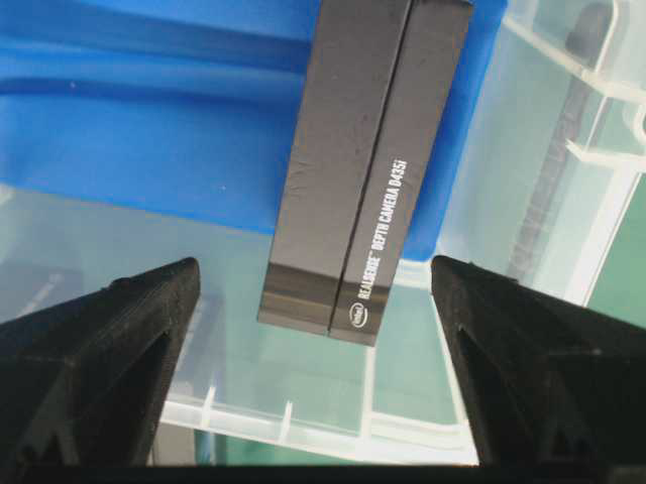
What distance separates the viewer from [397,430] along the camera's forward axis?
0.255m

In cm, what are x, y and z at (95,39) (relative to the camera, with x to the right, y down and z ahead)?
(-11.3, -10.6, 33.1)

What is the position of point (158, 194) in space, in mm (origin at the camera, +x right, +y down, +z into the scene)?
(-88, -31, 358)

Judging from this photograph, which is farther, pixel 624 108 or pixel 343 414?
pixel 343 414

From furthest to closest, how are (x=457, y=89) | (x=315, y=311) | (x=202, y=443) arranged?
(x=202, y=443), (x=457, y=89), (x=315, y=311)

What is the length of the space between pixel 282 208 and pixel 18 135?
18.0cm

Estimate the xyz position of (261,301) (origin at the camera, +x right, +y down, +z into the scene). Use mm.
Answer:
(-24, 22, 277)

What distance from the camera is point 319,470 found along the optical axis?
73 millimetres

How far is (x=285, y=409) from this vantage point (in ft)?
0.847

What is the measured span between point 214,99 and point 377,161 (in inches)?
4.93

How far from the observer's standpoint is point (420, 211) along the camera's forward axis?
0.351 metres

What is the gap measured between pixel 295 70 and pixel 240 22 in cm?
3.5

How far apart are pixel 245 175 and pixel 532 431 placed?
0.262 m

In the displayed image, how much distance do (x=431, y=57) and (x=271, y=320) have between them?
0.125 metres

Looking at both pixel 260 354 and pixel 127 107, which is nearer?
pixel 260 354

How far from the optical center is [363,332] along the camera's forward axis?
0.279 metres

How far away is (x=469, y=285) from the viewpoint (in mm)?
133

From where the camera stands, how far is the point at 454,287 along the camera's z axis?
14.3 centimetres

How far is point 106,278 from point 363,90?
0.198m

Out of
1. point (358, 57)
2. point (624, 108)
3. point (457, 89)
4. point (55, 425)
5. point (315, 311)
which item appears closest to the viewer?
point (55, 425)

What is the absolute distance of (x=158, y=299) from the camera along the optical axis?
5.24 inches

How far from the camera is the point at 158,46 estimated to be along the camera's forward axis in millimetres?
330

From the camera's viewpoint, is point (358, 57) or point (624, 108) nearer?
point (624, 108)
